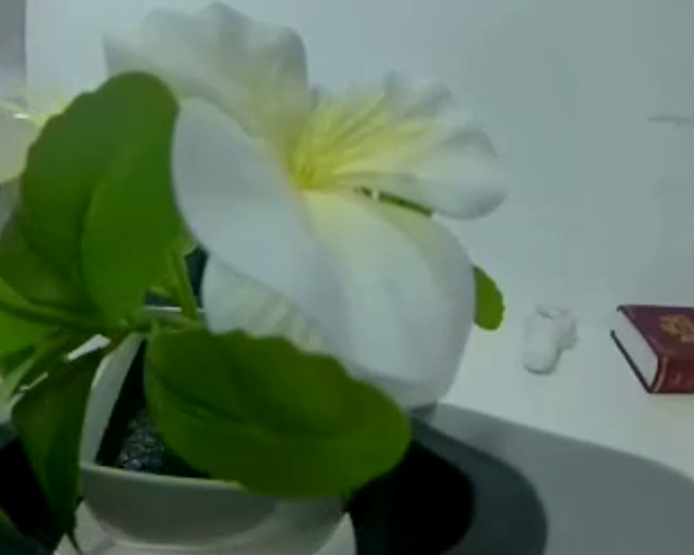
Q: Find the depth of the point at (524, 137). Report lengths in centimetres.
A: roughly 48.8 centimeters
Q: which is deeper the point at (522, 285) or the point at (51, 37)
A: the point at (51, 37)
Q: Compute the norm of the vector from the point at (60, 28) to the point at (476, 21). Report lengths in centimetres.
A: roughly 138.8 centimeters
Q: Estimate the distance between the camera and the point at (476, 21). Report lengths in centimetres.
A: roughly 45.3 centimeters
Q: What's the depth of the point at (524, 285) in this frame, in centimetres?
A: roughly 54.6 centimeters
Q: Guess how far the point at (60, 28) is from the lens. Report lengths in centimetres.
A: roughly 75.5 centimeters
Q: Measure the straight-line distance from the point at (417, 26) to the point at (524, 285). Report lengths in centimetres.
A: roughly 42.9 centimeters
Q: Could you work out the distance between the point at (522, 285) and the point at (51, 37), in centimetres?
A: roughly 168.3 centimeters
